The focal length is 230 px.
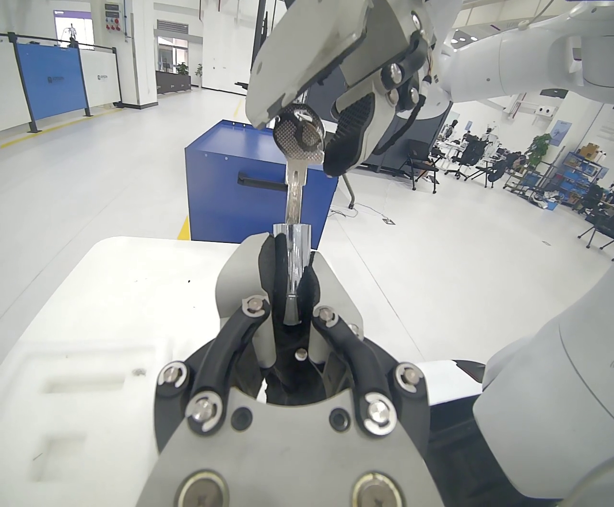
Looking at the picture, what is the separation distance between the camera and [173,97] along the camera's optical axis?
574.5 cm

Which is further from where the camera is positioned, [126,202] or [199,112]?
[199,112]

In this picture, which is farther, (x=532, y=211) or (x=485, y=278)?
(x=532, y=211)

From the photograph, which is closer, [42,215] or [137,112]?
[42,215]

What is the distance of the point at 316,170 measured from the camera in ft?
2.053

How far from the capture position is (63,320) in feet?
1.184

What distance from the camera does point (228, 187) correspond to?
61.8cm

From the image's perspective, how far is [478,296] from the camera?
181.0 cm

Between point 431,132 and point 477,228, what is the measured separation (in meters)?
2.098

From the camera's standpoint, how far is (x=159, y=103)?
535.5 cm

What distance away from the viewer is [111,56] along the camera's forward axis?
4.077 m

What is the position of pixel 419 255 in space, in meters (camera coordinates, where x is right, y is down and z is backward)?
(1.200, -0.023, -2.157)

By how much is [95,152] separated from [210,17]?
524.4 cm

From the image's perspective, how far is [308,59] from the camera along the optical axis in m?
0.074

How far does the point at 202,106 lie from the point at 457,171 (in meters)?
6.369

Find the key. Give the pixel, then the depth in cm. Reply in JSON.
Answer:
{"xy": [295, 172], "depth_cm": 12.7}

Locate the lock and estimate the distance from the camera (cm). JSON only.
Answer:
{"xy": [297, 259], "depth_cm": 12.1}

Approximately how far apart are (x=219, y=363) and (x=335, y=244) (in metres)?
1.984

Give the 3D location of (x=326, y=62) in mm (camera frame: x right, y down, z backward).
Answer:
(11, -64, -73)

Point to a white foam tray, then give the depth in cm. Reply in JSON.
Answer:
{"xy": [71, 384], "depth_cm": 27.0}
